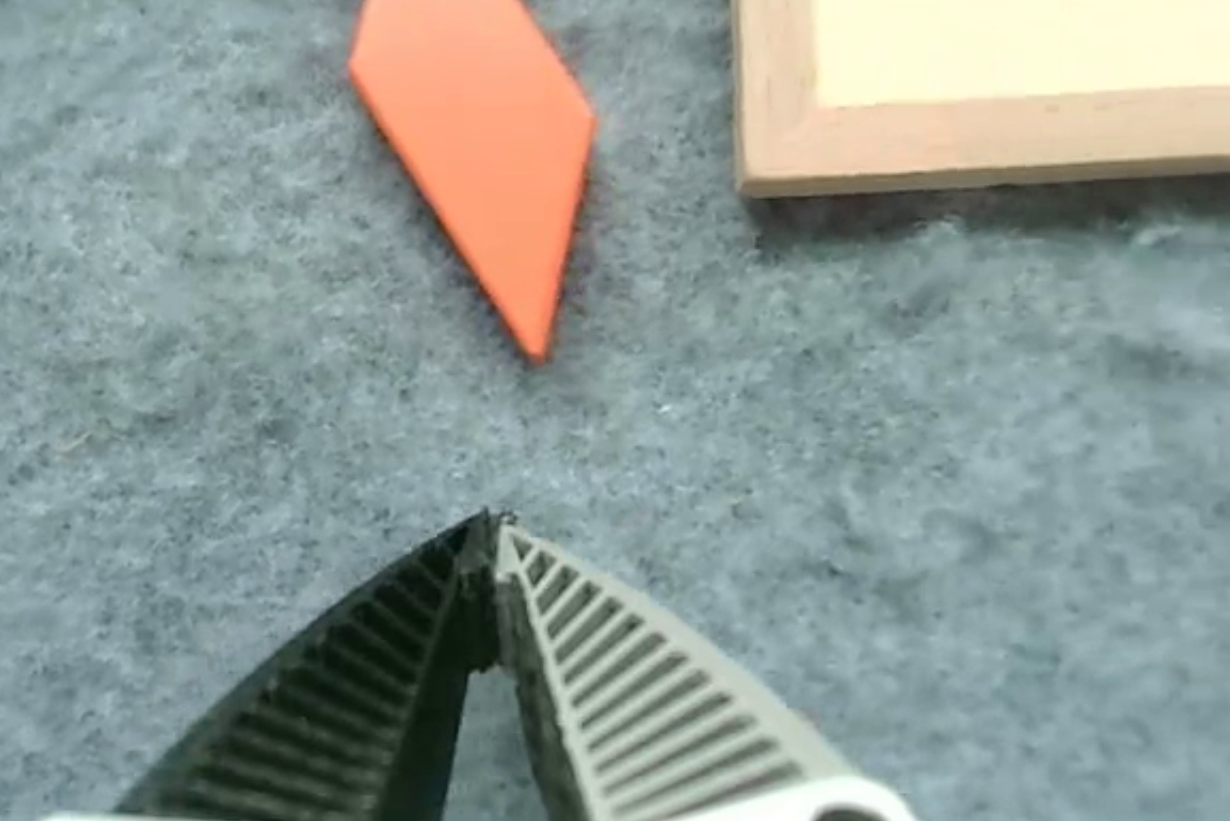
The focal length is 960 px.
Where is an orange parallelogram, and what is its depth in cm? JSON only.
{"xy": [478, 109], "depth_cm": 13.0}
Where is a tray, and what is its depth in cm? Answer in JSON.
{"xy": [772, 18], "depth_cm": 12.9}
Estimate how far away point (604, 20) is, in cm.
14.0
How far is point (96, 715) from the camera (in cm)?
13.6
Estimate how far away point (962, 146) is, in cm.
12.6
